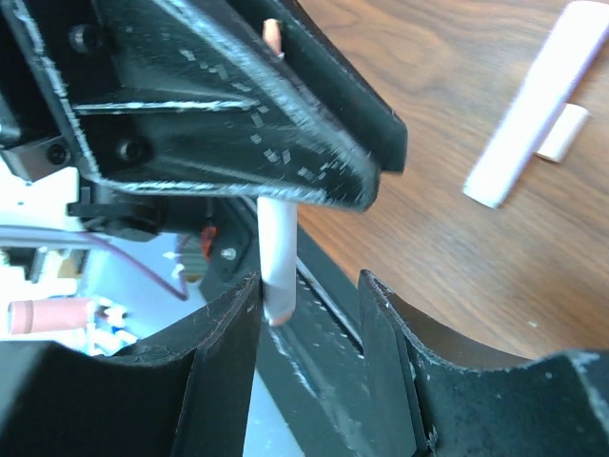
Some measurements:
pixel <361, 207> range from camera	86 millimeters
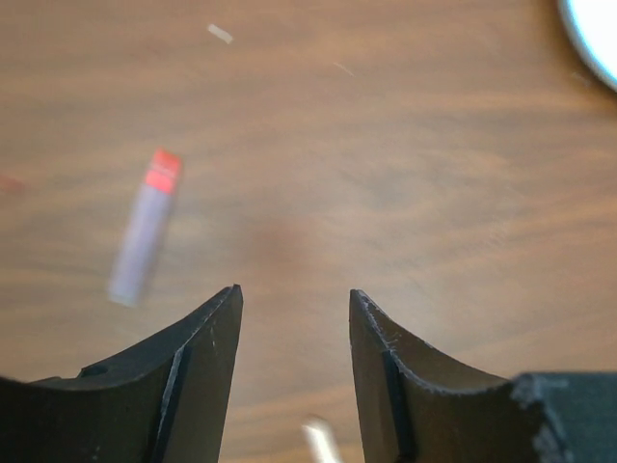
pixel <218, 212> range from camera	257 millimeters
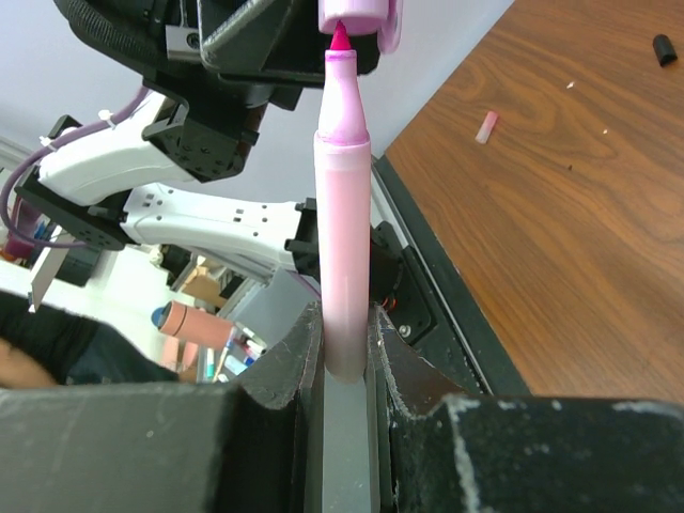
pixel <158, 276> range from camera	3021 millimeters
